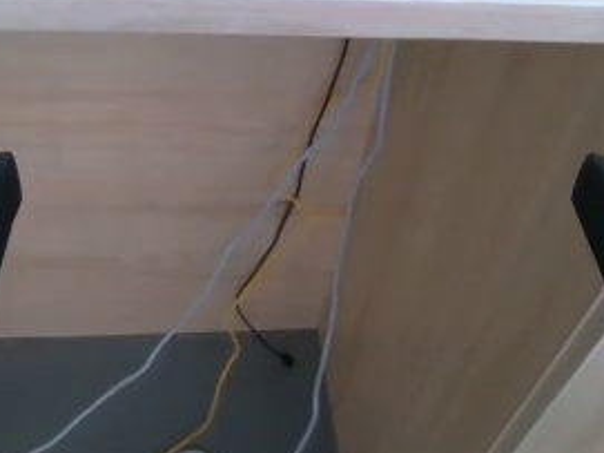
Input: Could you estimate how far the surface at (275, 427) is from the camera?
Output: 48.4 in
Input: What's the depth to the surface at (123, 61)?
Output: 34.6 in
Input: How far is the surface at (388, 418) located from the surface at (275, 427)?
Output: 12.4 in
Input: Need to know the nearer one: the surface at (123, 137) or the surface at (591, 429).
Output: The surface at (591, 429)
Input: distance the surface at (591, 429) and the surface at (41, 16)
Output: 21.2 in
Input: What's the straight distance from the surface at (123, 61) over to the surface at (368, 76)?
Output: 12.1 in
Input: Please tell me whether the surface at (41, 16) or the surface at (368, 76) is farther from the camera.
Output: The surface at (368, 76)
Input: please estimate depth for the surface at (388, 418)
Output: 38.1 in
